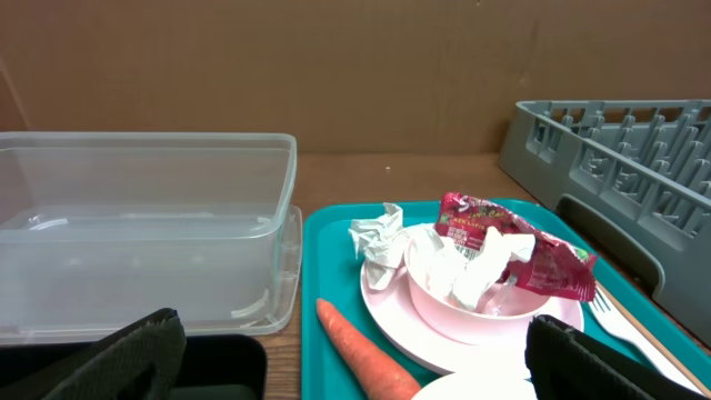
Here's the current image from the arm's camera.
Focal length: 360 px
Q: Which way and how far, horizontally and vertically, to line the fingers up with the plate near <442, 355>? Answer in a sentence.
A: You point straight at the plate near <442, 355> after moving 6.2 cm to the right and 13.8 cm down.
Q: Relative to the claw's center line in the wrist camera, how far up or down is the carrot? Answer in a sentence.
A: In the wrist view, the vertical jog that puts the tool tip in line with the carrot is 13.2 cm down.
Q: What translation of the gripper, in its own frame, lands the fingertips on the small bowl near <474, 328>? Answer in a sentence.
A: Using the gripper's own axes, the move from the fingertips to the small bowl near <474, 328> is 8.3 cm to the right, 11.8 cm down and 11.6 cm forward.
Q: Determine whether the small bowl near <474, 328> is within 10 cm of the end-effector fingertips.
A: nope
